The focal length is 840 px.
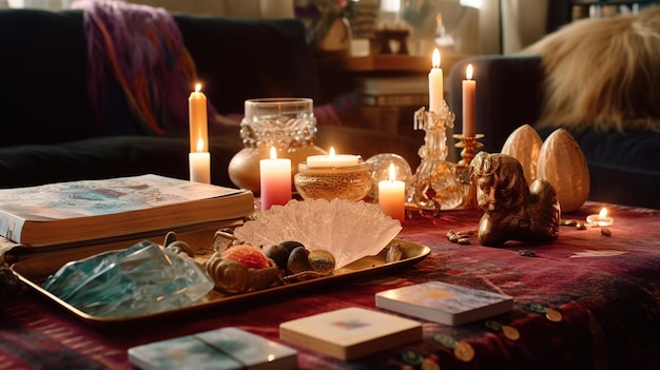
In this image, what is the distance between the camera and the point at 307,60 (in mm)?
2963

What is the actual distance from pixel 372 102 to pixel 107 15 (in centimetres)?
117

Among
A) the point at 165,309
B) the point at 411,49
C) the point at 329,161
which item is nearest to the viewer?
the point at 165,309

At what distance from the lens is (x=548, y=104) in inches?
101

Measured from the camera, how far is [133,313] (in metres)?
0.69

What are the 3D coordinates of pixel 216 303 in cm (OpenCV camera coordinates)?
(-10, 10, 71)

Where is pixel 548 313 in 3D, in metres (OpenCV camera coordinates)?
(0.19, 0.11, 0.72)

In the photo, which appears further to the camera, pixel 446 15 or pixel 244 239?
pixel 446 15

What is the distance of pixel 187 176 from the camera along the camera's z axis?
215 cm

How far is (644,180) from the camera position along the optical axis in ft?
6.81

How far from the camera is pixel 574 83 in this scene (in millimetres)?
2490

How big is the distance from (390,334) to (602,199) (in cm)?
169

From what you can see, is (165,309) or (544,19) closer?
(165,309)

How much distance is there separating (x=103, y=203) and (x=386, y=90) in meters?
2.44

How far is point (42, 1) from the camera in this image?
111 inches

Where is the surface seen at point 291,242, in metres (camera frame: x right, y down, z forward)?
(-0.04, 0.06, 0.84)

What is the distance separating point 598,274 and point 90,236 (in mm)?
526

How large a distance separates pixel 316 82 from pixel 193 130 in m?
1.67

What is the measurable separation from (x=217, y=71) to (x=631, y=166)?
134 cm

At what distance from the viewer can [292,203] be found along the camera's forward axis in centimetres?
95

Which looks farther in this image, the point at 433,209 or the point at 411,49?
the point at 411,49

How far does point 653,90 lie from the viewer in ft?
7.86

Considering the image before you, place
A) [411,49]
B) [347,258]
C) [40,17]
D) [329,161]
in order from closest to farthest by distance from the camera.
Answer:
[347,258]
[329,161]
[40,17]
[411,49]
